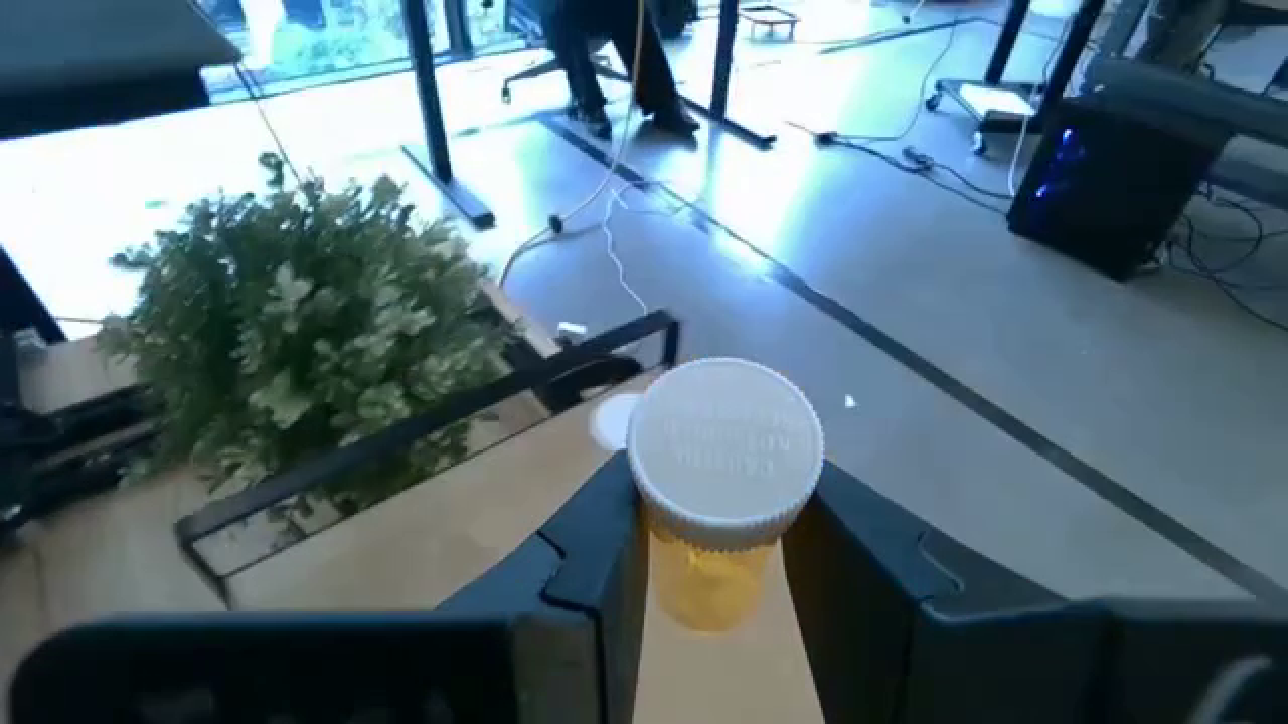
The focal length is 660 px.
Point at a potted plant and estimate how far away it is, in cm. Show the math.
Position in the image: (304, 342)
Endpoints: (137, 372), (453, 235)
Span in pixels = sqrt((453 - 137)^2 + (372 - 235)^2) = 344 px
Physical span: about 15.3 cm
Depth = focal length * physical span / span in pixels = 660 * 15.3 / 344 = 29.4 cm
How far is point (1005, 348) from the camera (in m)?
1.928
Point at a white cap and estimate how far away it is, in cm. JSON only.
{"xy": [725, 447], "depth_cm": 8.4}
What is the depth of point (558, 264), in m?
2.134
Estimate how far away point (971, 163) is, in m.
2.847
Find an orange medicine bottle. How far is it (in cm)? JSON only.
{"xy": [709, 505], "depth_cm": 8.0}
